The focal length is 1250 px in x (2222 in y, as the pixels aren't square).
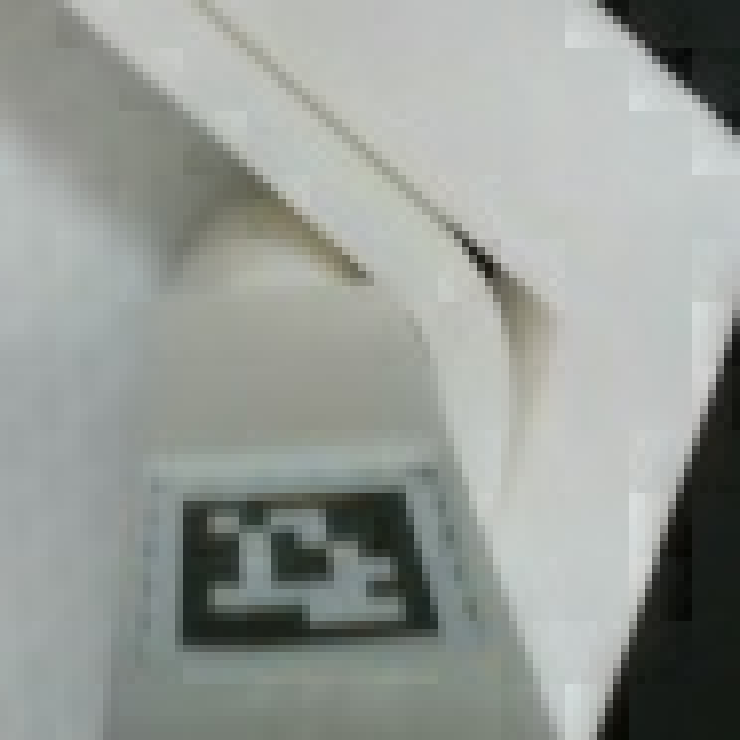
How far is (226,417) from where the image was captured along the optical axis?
0.398 ft

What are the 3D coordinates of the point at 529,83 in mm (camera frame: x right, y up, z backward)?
(19, 20, -159)

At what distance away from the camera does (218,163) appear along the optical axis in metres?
0.180

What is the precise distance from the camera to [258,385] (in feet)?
0.414

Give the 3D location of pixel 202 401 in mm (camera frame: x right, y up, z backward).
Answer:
(-16, -2, -123)

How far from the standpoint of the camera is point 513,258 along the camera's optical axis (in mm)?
162

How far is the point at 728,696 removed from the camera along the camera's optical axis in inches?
8.09

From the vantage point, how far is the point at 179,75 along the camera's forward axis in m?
0.151

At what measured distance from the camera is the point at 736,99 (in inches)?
7.58

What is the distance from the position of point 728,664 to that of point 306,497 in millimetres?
115

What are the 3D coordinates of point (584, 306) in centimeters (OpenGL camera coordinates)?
(2.7, 0.4, -16.5)

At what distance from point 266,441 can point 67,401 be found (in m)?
0.073

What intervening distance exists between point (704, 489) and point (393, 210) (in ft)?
0.223

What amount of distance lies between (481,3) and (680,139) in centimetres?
2.8

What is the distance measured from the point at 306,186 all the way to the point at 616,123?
1.54 inches

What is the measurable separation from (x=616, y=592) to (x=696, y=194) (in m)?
0.031

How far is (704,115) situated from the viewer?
165mm

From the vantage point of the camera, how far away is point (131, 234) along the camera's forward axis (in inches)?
7.06
